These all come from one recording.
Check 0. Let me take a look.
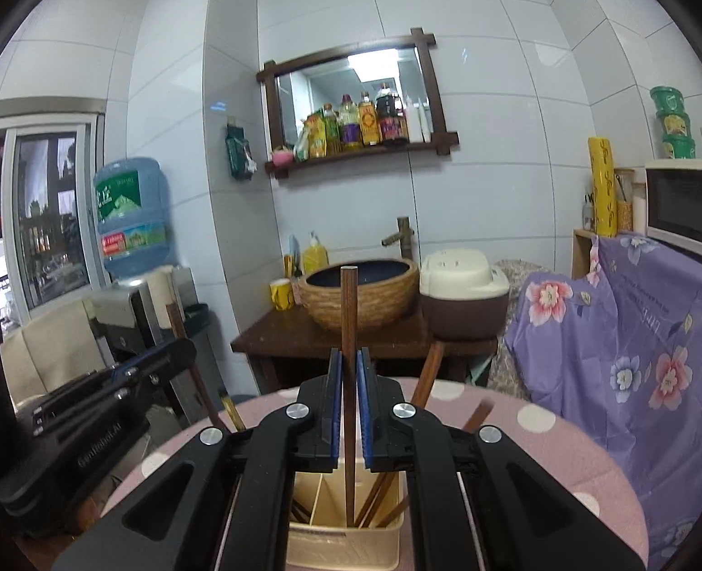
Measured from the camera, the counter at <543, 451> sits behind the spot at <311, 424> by 0.207 m.
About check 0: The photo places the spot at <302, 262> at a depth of 1.119 m.
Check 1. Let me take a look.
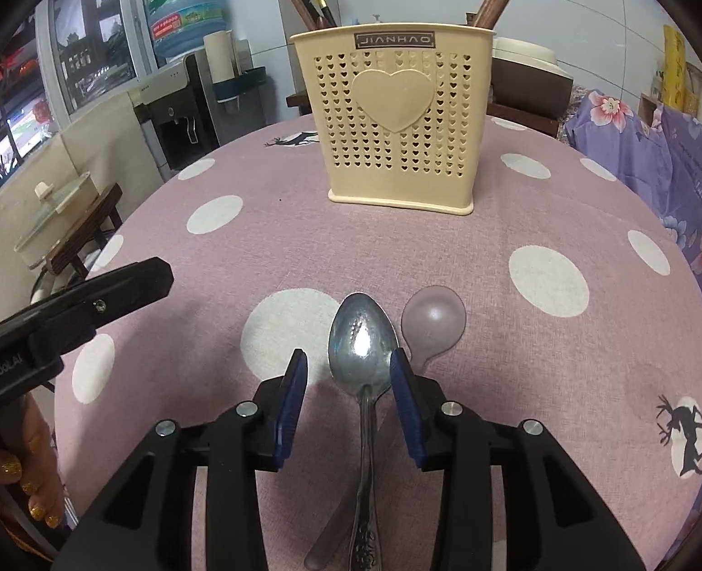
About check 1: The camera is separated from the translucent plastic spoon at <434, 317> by 0.146 m.
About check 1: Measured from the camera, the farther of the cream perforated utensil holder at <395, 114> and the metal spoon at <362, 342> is the cream perforated utensil holder.
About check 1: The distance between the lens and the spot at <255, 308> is 0.179 m.
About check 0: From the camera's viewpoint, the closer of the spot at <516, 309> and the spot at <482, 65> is the spot at <516, 309>.
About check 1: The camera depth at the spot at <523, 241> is 0.194 m.
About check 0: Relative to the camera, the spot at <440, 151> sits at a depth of 0.918 m.
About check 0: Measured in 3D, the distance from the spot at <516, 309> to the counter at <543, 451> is 0.443 m.
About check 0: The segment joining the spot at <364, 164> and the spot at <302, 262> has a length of 0.463 m.
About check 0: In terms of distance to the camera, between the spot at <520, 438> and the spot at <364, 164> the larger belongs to the spot at <364, 164>.
